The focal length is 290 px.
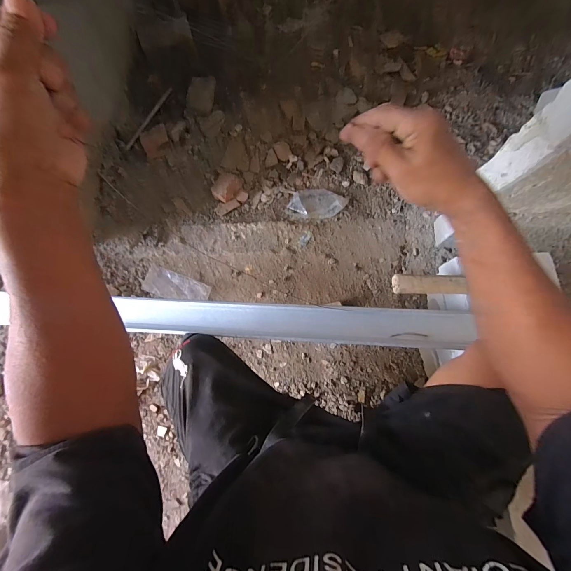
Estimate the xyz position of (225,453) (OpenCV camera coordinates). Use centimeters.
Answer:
(-9.2, 25.9, 45.0)

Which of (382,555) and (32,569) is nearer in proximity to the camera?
(32,569)

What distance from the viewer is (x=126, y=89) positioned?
0.995 metres

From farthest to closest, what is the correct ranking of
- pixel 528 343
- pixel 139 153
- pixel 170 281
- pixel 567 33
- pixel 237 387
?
pixel 567 33 → pixel 139 153 → pixel 170 281 → pixel 237 387 → pixel 528 343

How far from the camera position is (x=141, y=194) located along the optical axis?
901 mm

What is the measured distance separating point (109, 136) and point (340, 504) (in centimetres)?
110.9

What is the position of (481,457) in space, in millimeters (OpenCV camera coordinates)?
(274, 241, 407)

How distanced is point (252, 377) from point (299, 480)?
0.223 meters

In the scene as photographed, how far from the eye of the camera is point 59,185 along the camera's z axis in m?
0.216

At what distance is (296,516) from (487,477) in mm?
304

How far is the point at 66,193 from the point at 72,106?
0.067 m

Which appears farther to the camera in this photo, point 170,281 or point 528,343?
point 170,281

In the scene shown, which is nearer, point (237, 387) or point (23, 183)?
point (23, 183)

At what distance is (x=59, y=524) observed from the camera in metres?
0.177

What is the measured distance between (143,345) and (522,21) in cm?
175.4

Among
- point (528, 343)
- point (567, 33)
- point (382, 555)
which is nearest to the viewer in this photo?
point (382, 555)

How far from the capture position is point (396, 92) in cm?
100.3

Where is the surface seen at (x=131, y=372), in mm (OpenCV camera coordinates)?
(-149, 84, 282)

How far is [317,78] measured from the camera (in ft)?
3.407

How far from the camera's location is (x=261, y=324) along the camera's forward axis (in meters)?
0.616

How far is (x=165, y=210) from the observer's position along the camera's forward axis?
89.8cm

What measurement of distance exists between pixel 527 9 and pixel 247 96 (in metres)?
1.123

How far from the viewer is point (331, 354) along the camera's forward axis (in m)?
0.785
